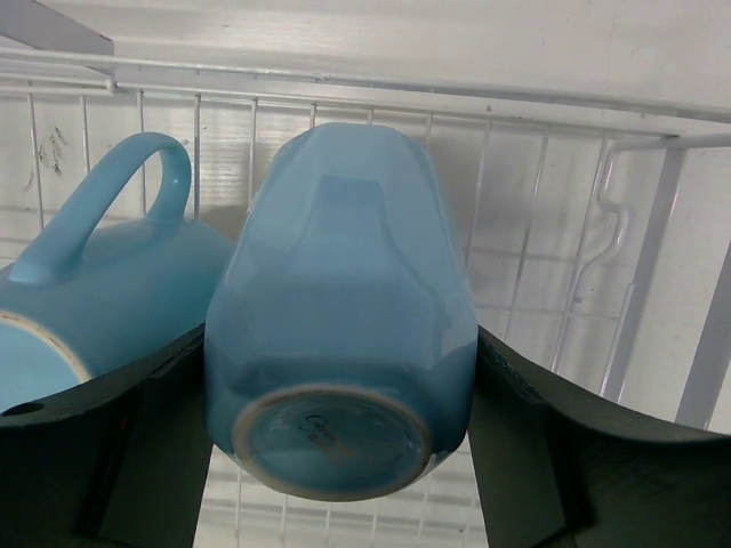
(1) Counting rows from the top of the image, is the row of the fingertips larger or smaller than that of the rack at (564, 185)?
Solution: The row number is larger for the fingertips.
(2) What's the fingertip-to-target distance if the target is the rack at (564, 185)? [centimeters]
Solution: About 16.5 cm straight-line.
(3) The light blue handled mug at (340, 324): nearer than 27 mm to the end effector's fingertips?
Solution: No.
